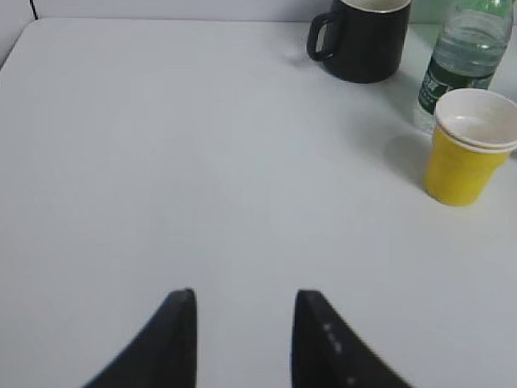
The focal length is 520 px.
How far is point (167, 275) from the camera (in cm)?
41.1
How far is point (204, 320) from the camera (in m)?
0.384
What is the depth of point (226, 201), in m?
0.466
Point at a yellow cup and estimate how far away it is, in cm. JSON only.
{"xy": [471, 147], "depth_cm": 41.6}
